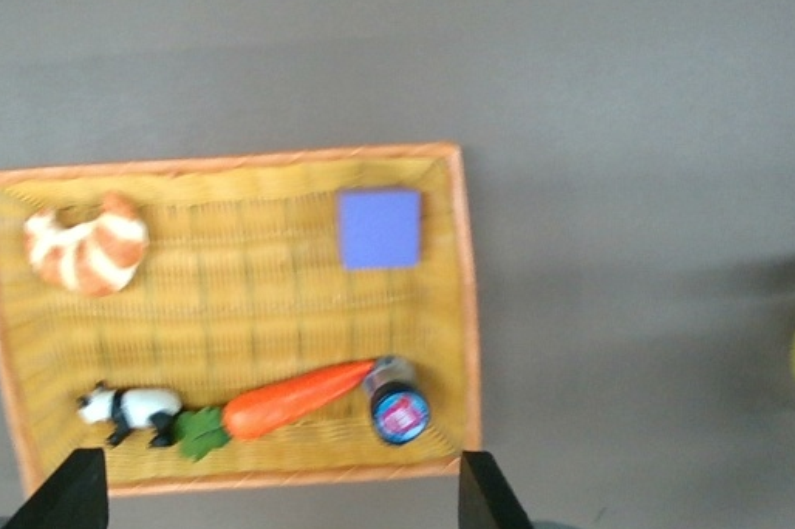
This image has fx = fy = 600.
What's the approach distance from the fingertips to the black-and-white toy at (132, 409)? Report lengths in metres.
Looks like 0.359 metres.
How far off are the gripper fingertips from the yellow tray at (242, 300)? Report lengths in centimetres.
Looks like 39.3 centimetres.
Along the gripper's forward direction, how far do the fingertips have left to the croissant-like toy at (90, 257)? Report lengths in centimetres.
Close to 33.2 centimetres.
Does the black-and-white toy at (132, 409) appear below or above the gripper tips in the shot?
The black-and-white toy at (132, 409) appears above the gripper tips in the shot.
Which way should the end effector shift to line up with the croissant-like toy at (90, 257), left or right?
Left, I think.
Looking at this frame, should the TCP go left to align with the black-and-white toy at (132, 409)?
Yes.
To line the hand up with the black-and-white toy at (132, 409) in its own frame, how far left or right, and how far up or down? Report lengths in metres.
Move the gripper 0.157 metres left and 0.102 metres down.
